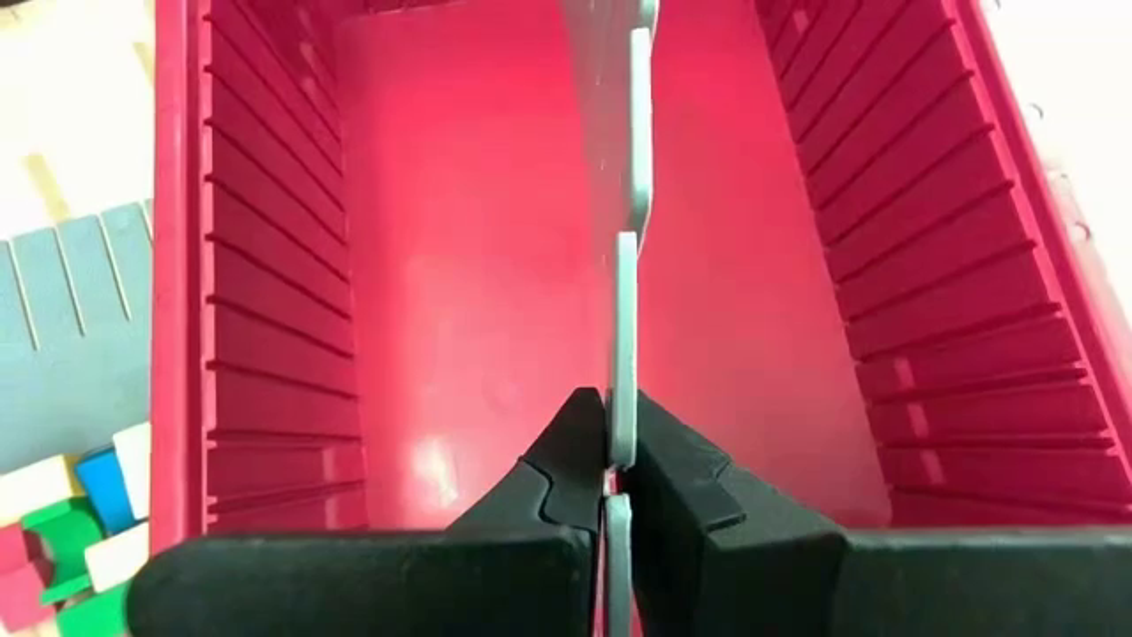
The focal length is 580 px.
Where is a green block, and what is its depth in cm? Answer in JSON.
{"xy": [64, 524], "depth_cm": 38.2}
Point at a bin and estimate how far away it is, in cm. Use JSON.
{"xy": [887, 333], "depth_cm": 38.7}
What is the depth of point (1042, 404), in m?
0.28
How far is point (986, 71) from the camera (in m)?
0.29
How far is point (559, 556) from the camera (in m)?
0.04
